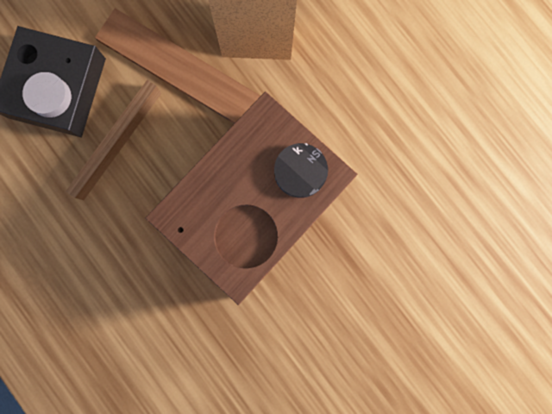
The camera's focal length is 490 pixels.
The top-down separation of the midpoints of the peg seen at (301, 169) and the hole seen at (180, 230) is 8.7 cm.
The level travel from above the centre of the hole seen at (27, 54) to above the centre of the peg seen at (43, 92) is 3.9 cm.
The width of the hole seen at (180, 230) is 0.4 cm.
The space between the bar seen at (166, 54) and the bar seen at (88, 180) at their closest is 0.9 cm.
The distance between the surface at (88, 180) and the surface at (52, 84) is 7.6 cm.
